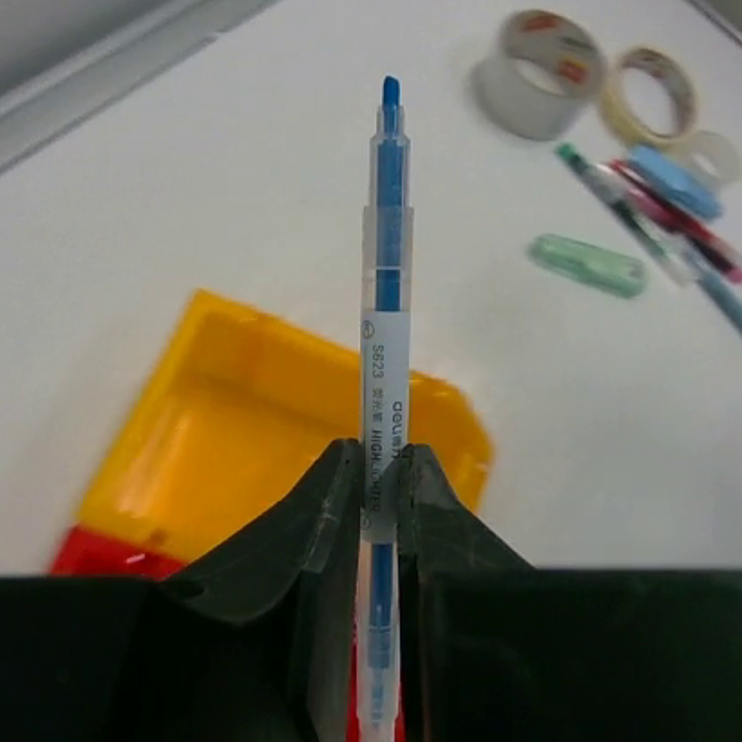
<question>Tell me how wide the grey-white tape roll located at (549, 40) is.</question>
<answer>Roughly 7.9 cm.</answer>
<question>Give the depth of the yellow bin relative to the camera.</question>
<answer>Roughly 39.7 cm.</answer>
